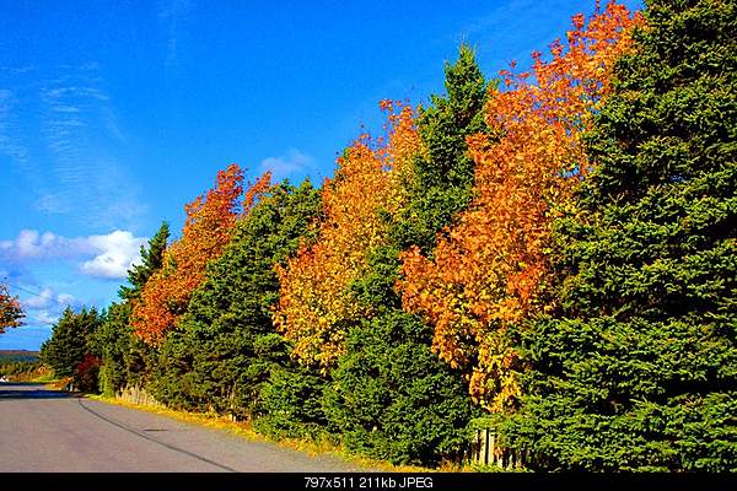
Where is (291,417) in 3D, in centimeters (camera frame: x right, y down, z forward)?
(-263, 591, 2211)

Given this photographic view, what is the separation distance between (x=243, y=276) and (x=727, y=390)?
21.1 m

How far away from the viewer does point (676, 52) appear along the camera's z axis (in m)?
11.7

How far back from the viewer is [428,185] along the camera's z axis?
59.7ft

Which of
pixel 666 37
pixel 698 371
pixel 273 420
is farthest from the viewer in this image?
pixel 273 420

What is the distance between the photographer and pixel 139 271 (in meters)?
51.8

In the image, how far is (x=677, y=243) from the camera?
10.5m

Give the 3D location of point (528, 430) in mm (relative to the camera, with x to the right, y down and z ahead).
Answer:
(2937, 3387, 11820)

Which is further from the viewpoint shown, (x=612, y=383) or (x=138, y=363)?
(x=138, y=363)

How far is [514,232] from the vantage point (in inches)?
529

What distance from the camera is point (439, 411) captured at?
52.1ft

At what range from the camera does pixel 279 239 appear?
26609 millimetres

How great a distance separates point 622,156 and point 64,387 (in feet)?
271

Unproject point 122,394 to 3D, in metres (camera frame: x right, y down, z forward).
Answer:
(-20.30, 12.30, 53.19)

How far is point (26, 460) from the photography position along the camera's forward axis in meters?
16.0

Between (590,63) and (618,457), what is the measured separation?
25.6 feet

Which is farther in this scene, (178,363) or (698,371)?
(178,363)

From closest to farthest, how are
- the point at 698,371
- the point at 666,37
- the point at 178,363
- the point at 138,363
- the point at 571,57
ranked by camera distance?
the point at 698,371
the point at 666,37
the point at 571,57
the point at 178,363
the point at 138,363

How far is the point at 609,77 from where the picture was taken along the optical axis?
12.7 m

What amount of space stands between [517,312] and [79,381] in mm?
64083

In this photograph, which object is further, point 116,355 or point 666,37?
point 116,355

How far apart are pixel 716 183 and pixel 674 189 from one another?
2.05 feet

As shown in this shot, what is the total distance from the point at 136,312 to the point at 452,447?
32.0 metres
